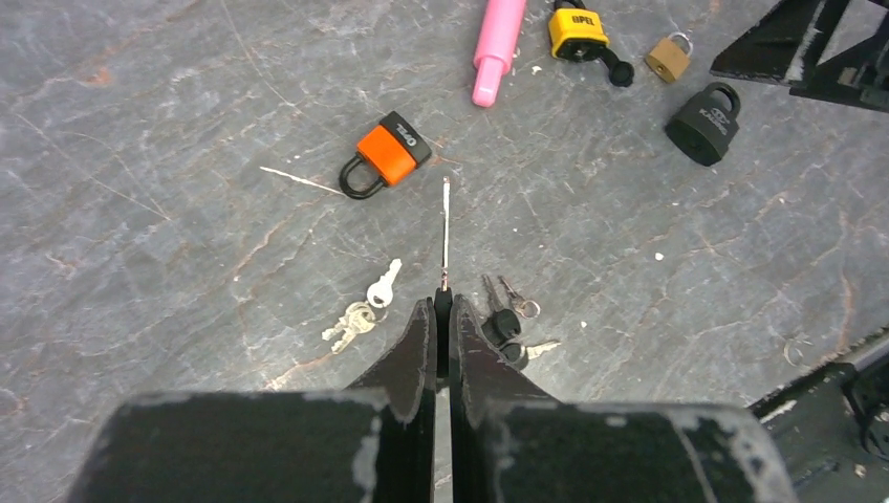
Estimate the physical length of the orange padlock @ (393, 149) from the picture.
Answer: About 0.072 metres
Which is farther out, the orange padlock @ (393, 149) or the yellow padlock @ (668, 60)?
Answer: The yellow padlock
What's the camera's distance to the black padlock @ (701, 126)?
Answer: About 0.408 metres
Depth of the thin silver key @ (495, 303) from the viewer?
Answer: About 0.362 metres
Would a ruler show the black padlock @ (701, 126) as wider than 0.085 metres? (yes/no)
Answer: No
